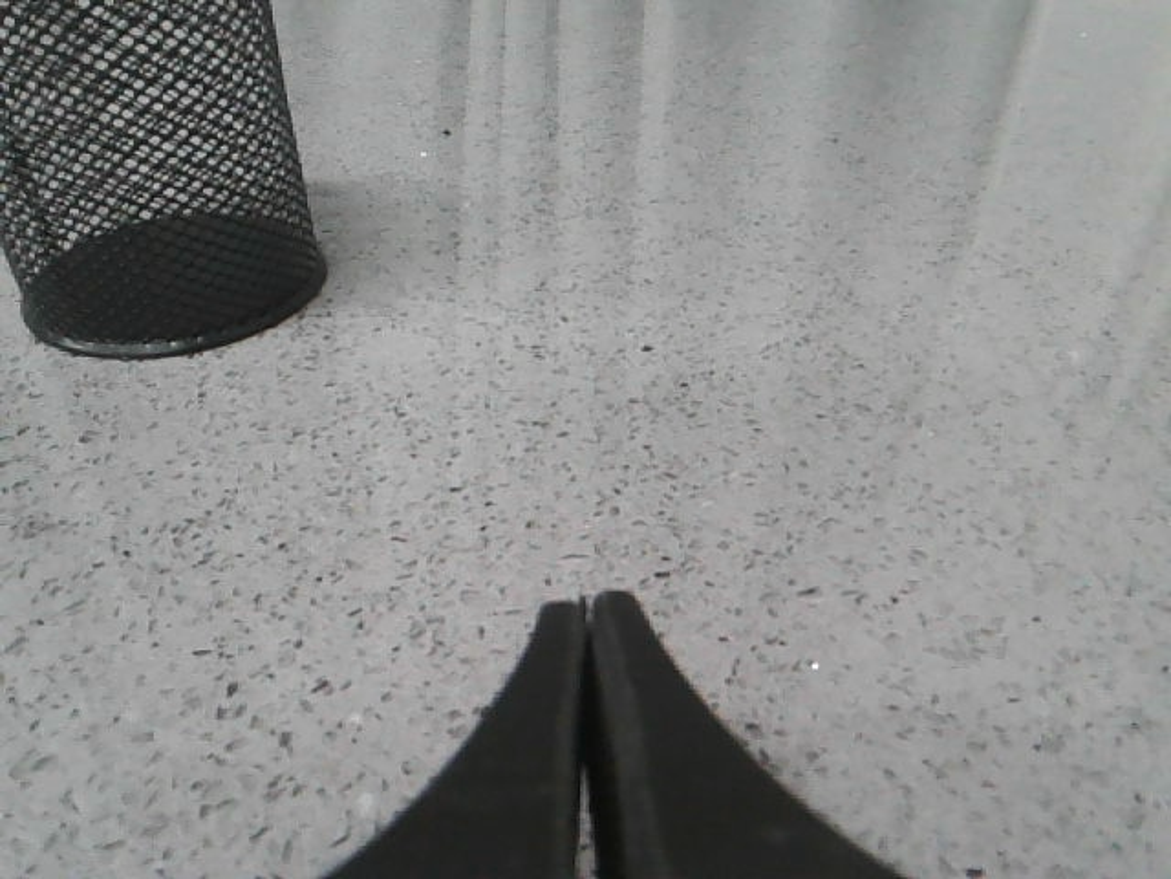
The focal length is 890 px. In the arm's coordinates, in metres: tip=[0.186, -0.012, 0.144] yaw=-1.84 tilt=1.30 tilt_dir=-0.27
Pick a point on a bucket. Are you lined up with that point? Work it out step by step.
Bucket: pixel (156, 174)
Where the gripper would land if lowered straight down: (603, 814)
Offset right in the image ≈ -0.106 m
Offset up in the image ≈ 0.145 m
Image right, in the arm's axes = (cos(yaw), sin(yaw)) = (cos(-1.84), sin(-1.84)) = (-0.266, -0.964)
Image up, in the arm's axes = (-sin(yaw), cos(yaw)) = (0.964, -0.266)
Move = offset right × image right + offset up × image up = -0.106 × (-0.266, -0.964) + 0.145 × (0.964, -0.266) = (0.168, 0.064) m
New position = tip + move = (0.186, -0.012) + (0.168, 0.064) = (0.354, 0.052) m
Length of the move = √(0.168² + 0.064²) = 0.180 m
Lined up (within 0.02 m)? 0.180 ≥ 0.02, so no
